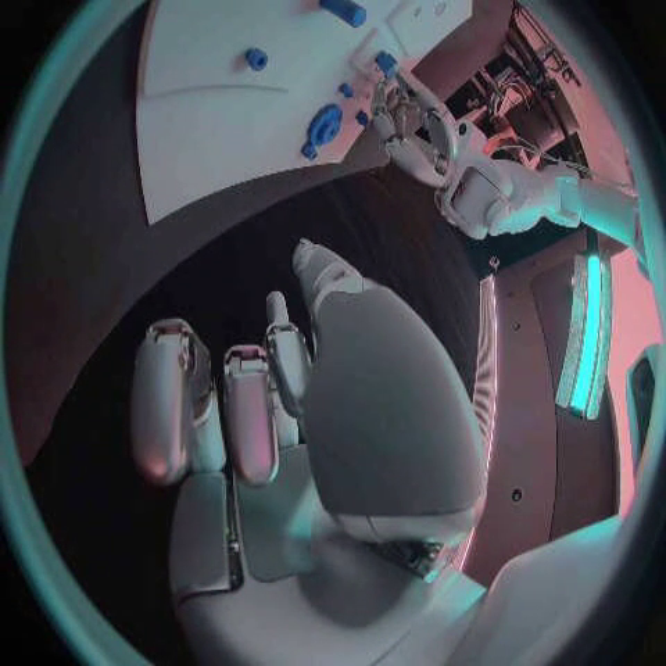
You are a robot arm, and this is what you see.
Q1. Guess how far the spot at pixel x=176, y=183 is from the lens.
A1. About 127 mm.

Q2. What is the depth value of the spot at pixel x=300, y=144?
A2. Its depth is about 229 mm.

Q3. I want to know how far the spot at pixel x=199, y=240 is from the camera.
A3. About 237 mm.

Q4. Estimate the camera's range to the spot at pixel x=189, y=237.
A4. It's 214 mm away.

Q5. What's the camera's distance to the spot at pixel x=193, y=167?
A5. 129 mm, roughly.

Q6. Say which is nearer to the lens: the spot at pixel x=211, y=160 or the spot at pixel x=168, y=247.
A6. The spot at pixel x=211, y=160, by the look of it.

